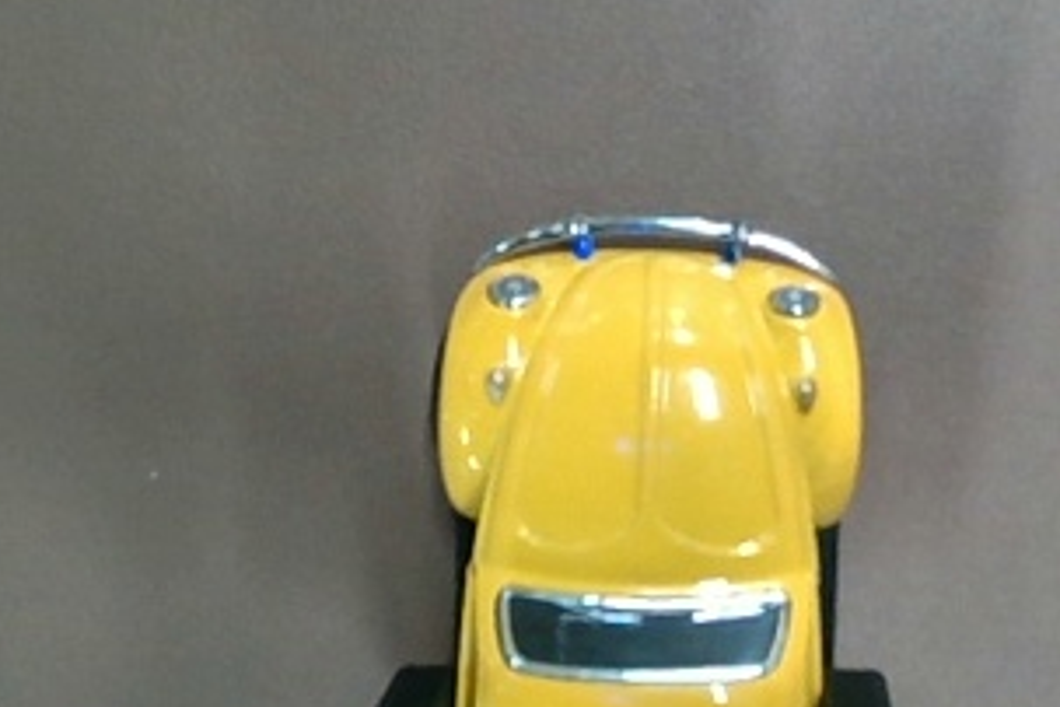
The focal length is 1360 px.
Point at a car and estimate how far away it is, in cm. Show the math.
Pixel: (645, 635)
Edge pixels: (460, 652), (830, 652)
Apparent size = 830 - 460 = 370 px
Actual size ≈ 3.8 cm
Distance = focal length · actual size / apparent size = 1360 · 3.8 / 370 = 14.0 cm
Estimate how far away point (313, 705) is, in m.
0.163
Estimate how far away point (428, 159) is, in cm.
15.9
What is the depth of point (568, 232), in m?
0.158
